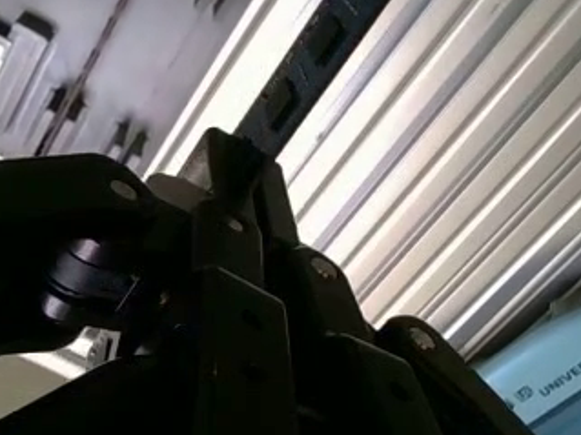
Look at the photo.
Q: What distance is the ram located at 346,8 from the camera at?
A: 0.145m.
Q: What is the distance between the point at 219,226 and the ram located at 346,8, measured point to point?
A: 0.057m.
Q: What depth does the camera see the point at 199,24 at?
A: 0.333m.
Q: which of the point at 219,226 and the point at 343,79 does the camera see from farther away
A: The point at 343,79.
Q: What's the z-distance of the point at 10,375 from the camera?
A: 0.439m.
Q: Please tell me the depth of the point at 0,64 as seen from the camera.
A: 0.322m.
Q: From this vantage point, how far off is the point at 540,82?
A: 0.368m.
